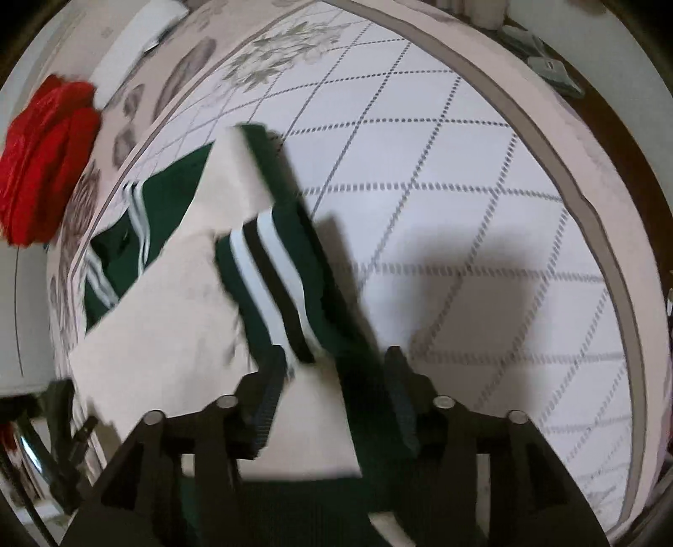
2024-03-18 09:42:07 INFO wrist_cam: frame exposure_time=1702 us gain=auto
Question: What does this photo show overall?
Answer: A wrist or gripper camera looks down at a dark green and cream garment with striped bands, lying on a patterned fabric surface. Black gripper fingers reach in from the bottom edge, and a bright red cloth-like item sits at the upper left.

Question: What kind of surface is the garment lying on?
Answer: A pale patterned fabric cover

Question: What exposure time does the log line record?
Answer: 1702 us

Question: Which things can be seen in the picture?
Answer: A green and cream garment, a red cloth-like item, a patterned fabric cover and black gripper fingers.

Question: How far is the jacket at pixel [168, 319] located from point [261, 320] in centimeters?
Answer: Approximately 8.8 cm

